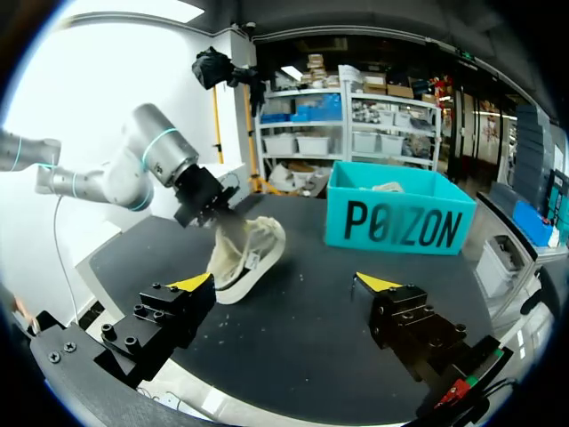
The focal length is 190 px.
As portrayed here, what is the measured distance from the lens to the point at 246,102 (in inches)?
79.24

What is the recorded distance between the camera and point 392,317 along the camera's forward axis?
0.06 m

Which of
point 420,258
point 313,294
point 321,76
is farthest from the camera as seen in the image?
point 321,76

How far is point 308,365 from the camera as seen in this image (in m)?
0.20

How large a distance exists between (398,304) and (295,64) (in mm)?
3504

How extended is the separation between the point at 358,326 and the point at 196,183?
0.38m

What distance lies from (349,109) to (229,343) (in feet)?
7.75

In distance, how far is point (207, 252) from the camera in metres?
0.47

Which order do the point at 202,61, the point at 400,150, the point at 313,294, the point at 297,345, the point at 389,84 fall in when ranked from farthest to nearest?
the point at 400,150, the point at 389,84, the point at 202,61, the point at 313,294, the point at 297,345

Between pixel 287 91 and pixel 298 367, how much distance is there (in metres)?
2.61

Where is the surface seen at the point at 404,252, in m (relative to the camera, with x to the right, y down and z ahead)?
(0.299, 0.104, 0.400)

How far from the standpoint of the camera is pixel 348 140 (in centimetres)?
209.8

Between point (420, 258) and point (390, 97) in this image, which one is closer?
point (420, 258)

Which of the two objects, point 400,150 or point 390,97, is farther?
point 400,150

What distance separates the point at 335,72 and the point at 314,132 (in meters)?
1.07

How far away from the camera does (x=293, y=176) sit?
2.80 m

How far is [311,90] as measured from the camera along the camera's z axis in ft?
6.53

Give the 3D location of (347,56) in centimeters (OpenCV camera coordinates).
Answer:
(91.8, -231.5, 199.8)

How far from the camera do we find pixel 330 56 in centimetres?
212.0

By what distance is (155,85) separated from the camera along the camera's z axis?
1.15 meters

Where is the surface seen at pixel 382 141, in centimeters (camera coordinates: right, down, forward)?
(116.7, -83.3, 194.8)

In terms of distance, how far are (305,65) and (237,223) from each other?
10.626 ft
